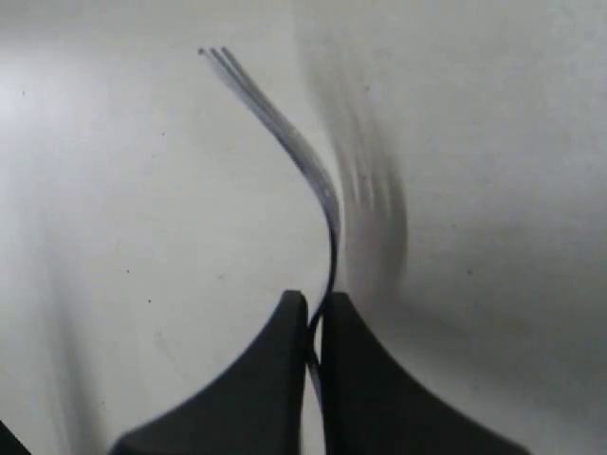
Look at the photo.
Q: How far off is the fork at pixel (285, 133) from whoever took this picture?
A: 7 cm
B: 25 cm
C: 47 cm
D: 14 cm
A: D
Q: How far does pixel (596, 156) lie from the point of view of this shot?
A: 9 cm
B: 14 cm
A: A
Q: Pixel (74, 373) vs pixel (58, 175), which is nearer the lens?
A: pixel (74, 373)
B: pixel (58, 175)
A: B
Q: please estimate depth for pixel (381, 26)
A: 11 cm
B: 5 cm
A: A
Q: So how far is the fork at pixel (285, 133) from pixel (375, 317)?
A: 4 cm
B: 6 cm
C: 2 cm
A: B
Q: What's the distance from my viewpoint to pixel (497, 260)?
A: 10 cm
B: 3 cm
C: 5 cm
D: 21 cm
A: A
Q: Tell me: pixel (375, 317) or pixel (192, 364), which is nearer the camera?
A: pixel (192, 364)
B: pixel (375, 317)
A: B
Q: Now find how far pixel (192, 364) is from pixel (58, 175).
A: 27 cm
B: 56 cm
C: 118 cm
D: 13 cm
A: D
